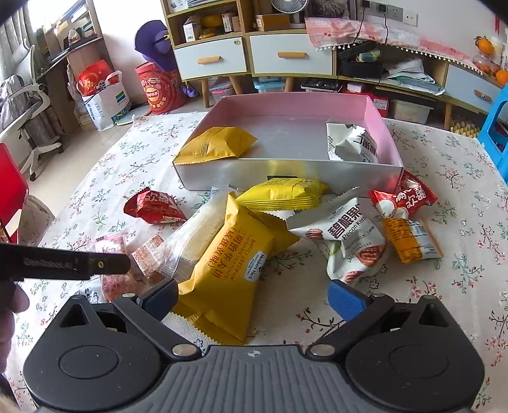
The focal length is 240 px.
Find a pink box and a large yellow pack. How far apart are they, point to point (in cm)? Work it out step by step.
Pink box: at (377, 124), depth ≈ 27.5 cm
Large yellow pack: at (229, 270), depth ≈ 16.5 cm
Gap in the image plane ≈ 25.4 cm
Depth gap = 27.5 − 16.5 = 11.0 cm
Distance = √(gap in the image plane² + depth gap²) = √(25.4² + 11.0²) = 27.7 cm
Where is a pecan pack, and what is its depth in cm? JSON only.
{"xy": [345, 235], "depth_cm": 16.5}
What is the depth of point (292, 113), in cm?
36.9
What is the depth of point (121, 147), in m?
0.41
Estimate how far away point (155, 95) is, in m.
1.18
